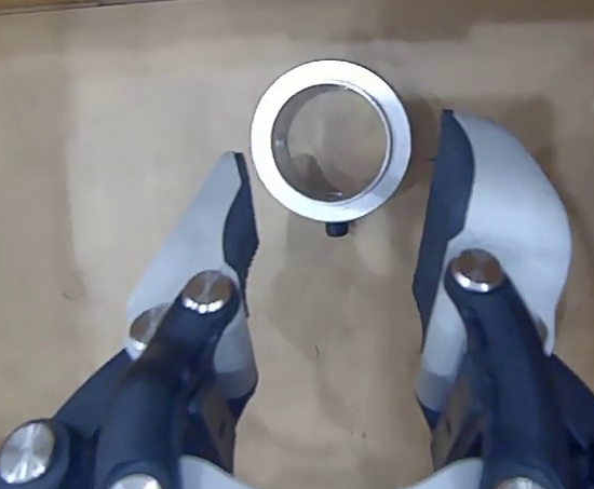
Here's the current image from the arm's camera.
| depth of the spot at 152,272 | 10.1 centimetres |
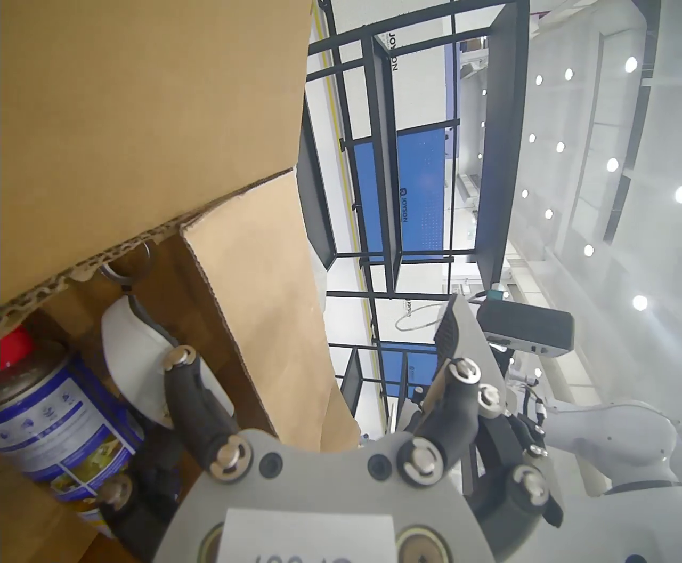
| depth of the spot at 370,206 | 297.1 centimetres |
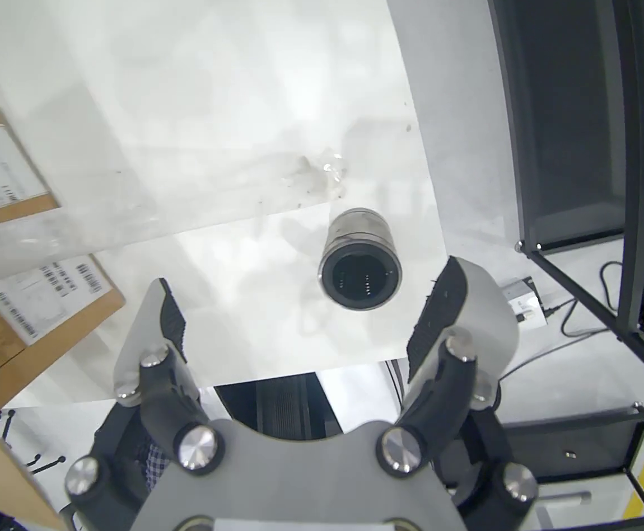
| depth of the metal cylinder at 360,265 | 16.8 centimetres |
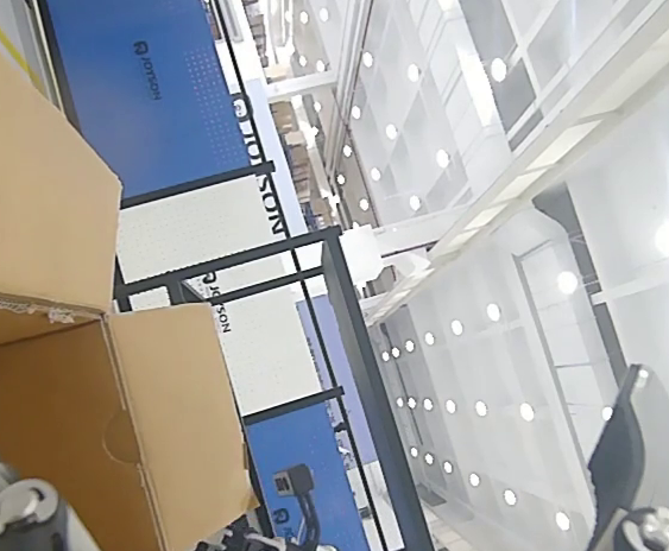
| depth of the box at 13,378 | 49.0 centimetres |
